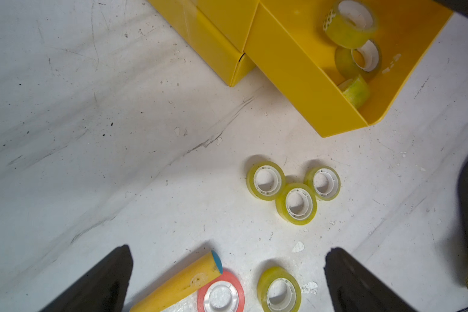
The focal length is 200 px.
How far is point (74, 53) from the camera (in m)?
0.261
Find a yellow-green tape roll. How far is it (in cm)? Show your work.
Location: (279, 288)
Edge pixels: (260, 302), (298, 285)
Size in the image = √((298 - 260)² + (302 - 285)²) = 42 px
Real size ≈ 4.8 cm
Distance = focal length · real size / size in the image = 200 · 4.8 / 42 = 22.9 cm
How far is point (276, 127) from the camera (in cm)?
28.6
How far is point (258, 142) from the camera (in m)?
0.278
